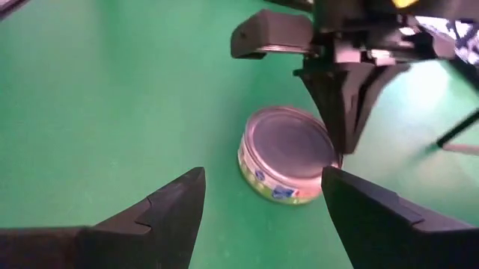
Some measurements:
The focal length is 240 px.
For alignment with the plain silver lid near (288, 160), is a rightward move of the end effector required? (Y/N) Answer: Y
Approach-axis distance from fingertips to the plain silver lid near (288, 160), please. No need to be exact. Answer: Something like 7 centimetres.
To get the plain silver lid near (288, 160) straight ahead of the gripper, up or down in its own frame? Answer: Move down.
